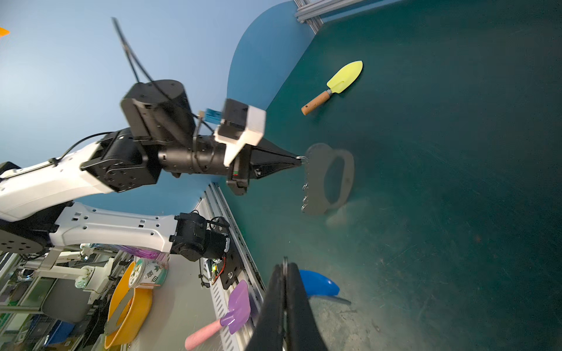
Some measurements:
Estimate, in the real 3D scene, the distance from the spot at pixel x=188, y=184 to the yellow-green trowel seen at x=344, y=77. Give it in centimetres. 64.7 cm or so.
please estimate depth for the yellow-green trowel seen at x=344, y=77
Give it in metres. About 0.519 m from the camera.
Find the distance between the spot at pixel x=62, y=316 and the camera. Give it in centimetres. Close to 118.6 cm.
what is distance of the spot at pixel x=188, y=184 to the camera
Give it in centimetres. Roughly 76.1 cm from the viewpoint.
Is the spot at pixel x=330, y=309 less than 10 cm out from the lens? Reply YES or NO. NO.
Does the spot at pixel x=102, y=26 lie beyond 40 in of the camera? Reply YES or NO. NO.
